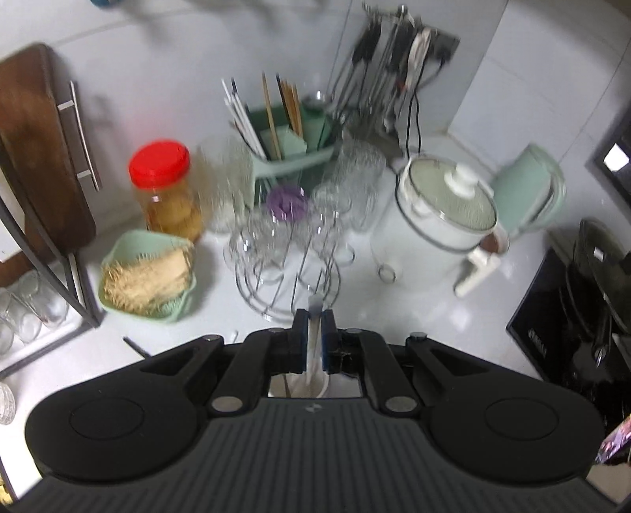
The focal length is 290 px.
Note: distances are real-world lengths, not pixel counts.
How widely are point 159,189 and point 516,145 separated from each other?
101.7cm

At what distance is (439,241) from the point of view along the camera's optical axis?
1.332ft

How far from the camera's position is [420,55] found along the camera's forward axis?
1.298ft

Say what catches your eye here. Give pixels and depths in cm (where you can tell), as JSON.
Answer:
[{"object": "white chopstick", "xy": [314, 315]}, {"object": "white pot", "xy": [445, 205], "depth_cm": 38.8}]

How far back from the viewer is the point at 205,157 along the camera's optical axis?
391mm

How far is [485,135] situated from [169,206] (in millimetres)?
991

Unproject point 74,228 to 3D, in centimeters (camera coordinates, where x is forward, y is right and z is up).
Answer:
(31.2, -33.6, 2.8)

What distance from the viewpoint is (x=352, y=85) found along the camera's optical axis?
1.652 feet

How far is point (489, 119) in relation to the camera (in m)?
0.816

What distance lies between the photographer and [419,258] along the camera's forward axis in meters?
0.448

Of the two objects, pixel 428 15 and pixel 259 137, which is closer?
pixel 259 137

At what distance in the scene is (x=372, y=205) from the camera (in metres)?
0.470

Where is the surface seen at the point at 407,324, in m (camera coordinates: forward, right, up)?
(0.475, 0.157, -0.128)

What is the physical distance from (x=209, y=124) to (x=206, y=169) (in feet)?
0.316

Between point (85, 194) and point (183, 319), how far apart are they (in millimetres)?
263

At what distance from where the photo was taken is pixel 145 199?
0.363 metres

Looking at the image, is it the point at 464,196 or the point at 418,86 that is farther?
the point at 418,86

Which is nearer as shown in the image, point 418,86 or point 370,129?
point 370,129
